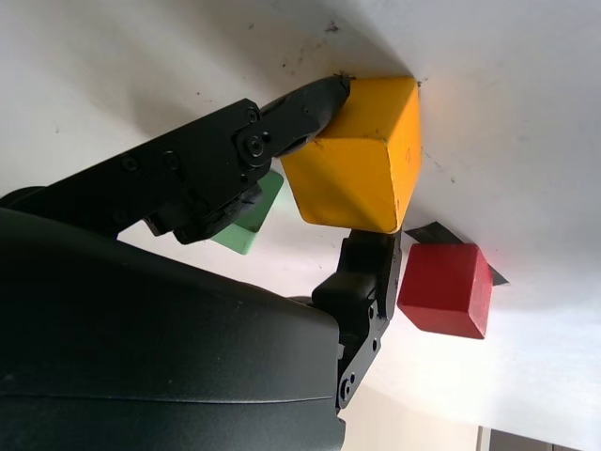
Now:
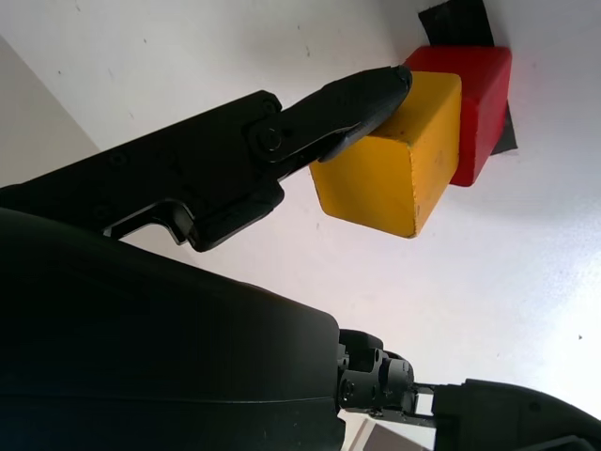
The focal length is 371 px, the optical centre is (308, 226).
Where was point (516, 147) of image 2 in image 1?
[507, 281]
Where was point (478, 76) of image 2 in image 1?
[460, 286]
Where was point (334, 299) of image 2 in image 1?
[412, 360]
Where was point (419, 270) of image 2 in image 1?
[473, 341]
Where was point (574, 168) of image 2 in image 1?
[556, 290]
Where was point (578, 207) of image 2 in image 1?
[573, 306]
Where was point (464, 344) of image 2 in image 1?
[535, 379]
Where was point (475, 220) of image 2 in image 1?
[501, 315]
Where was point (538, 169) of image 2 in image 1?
[531, 291]
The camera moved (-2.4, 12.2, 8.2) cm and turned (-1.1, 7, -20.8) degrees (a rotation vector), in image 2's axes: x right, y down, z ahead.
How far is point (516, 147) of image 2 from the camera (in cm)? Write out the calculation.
Same point in image 1: (507, 281)
Lens distortion: small
Corrected for the turn = (507, 281) rotated by (1.1, -7, 20.8) degrees = (423, 327)
Disparity in y = 327 - 147 = 180 px
Pixels from centre = 327 - 226 = 101 px
Depth = (focal length × move down - pixels from centre × move ahead) / disparity = (371 × 12.2 - 101 × 8.2) / 180 = (4526.2 - 828.2) / 180 = 3698 / 180 = 20.5 cm
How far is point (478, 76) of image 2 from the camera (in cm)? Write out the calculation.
Same point in image 1: (460, 286)
Lens distortion: small
Corrected for the turn = (460, 286) rotated by (1.1, -7, 20.8) degrees = (382, 317)
Disparity in y = 317 - 76 = 241 px
Pixels from centre = 317 - 226 = 91 px
Depth = (focal length × move down - pixels from centre × move ahead) / disparity = (371 × 12.2 - 91 × 8.2) / 241 = (4526.2 - 746.2) / 241 = 3780 / 241 = 15.7 cm
